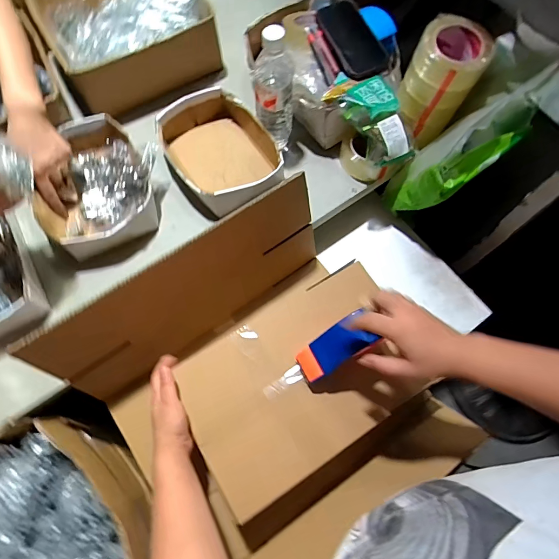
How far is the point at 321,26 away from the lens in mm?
708

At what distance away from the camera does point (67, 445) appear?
0.551 m

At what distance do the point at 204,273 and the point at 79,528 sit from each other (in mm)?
444

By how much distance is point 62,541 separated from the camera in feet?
1.789

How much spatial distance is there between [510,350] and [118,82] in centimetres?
81.3

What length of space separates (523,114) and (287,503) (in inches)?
29.00

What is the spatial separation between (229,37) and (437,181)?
0.603 m

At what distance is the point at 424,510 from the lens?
0.334m

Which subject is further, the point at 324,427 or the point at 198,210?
the point at 198,210

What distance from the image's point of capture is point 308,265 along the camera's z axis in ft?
2.449

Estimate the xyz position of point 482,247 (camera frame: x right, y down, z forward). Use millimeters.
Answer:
(560, -89, 1000)

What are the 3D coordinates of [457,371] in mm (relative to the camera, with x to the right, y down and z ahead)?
(202, 105, 412)

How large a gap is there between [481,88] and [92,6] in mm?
838

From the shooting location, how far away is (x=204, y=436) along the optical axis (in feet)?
1.733

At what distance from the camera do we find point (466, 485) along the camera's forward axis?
1.094ft

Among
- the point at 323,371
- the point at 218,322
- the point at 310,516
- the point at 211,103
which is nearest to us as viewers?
the point at 323,371

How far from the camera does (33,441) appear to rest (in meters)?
0.586

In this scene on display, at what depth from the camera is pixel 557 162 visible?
26.07 inches

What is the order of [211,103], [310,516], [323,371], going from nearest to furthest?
1. [323,371]
2. [310,516]
3. [211,103]

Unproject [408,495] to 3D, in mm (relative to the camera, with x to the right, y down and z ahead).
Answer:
(135, 227, 381)

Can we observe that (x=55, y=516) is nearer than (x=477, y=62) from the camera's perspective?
Yes

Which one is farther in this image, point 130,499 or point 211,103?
point 211,103

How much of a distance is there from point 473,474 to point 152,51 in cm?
86.7
